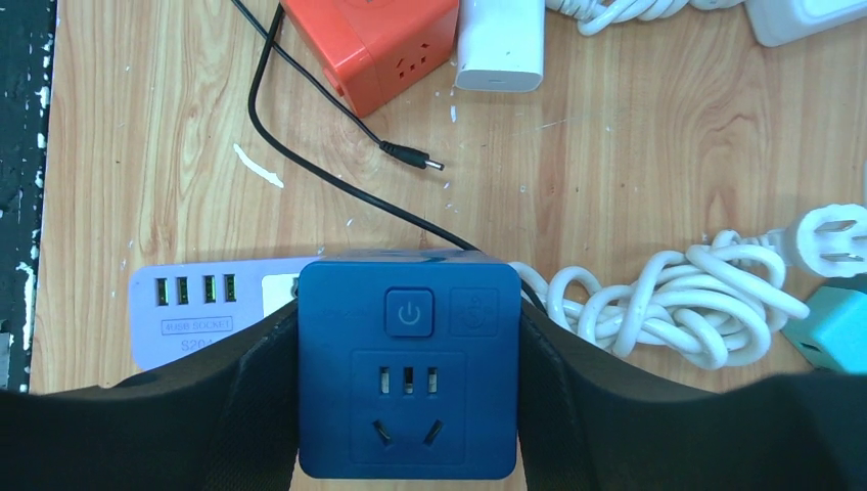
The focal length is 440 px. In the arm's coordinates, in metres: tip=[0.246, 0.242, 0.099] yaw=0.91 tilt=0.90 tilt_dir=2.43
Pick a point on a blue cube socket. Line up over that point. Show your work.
Blue cube socket: at (410, 312)
Where the gripper would land: (412, 300)
Gap right in the picture ≈ -0.001 m
Gap up in the picture ≈ 0.002 m
Picture right, in the arm's axes = (cos(yaw), sin(yaw)) = (cos(0.91), sin(0.91)) = (0.614, 0.790)
Picture up, in the arm's axes = (-sin(yaw), cos(yaw)) = (-0.790, 0.614)
Move = gap right · picture right + gap up · picture up = -0.001 · (0.614, 0.790) + 0.002 · (-0.790, 0.614) = (-0.002, 0.000) m
Target = tip + move = (0.246, 0.242) + (-0.002, 0.000) = (0.244, 0.242) m
Length of the move = √((-0.002)² + 0.000²) = 0.002 m
Lined up before moving (within 0.02 m)? 0.002 < 0.02, so yes
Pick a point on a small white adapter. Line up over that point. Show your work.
Small white adapter: at (501, 31)
Where the gripper would land: (412, 300)
Gap right in the picture ≈ 0.043 m
Gap up in the picture ≈ 0.121 m
Picture right, in the arm's axes = (cos(yaw), sin(yaw)) = (cos(0.91), sin(0.91)) = (0.614, 0.790)
Picture up, in the arm's axes = (-sin(yaw), cos(yaw)) = (-0.790, 0.614)
Move = gap right · picture right + gap up · picture up = 0.043 · (0.614, 0.790) + 0.121 · (-0.790, 0.614) = (-0.069, 0.108) m
Target = tip + move = (0.246, 0.242) + (-0.069, 0.108) = (0.177, 0.350) m
Length of the move = √((-0.069)² + 0.108²) = 0.128 m
Lined up before moving (within 0.02 m)? 0.128 ≥ 0.02, so no
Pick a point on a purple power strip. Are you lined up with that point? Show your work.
Purple power strip: at (196, 301)
Where the gripper would land: (412, 300)
Gap right in the picture ≈ -0.097 m
Gap up in the picture ≈ -0.006 m
Picture right, in the arm's axes = (cos(yaw), sin(yaw)) = (cos(0.91), sin(0.91)) = (0.614, 0.790)
Picture up, in the arm's axes = (-sin(yaw), cos(yaw)) = (-0.790, 0.614)
Move = gap right · picture right + gap up · picture up = -0.097 · (0.614, 0.790) + (-0.006) · (-0.790, 0.614) = (-0.055, -0.080) m
Target = tip + move = (0.246, 0.242) + (-0.055, -0.080) = (0.191, 0.162) m
Length of the move = √((-0.055)² + (-0.080)²) = 0.097 m
Lined up (within 0.02 m)? 0.097 ≥ 0.02, so no
